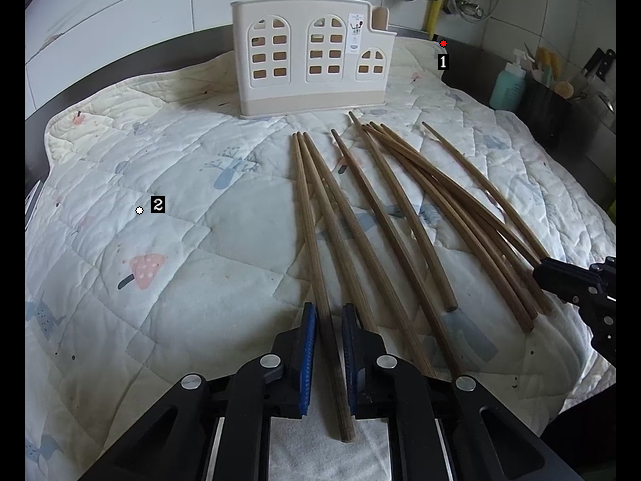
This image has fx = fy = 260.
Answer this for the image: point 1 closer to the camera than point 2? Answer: nope
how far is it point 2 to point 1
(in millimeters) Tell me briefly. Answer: Best guess: 613 mm.
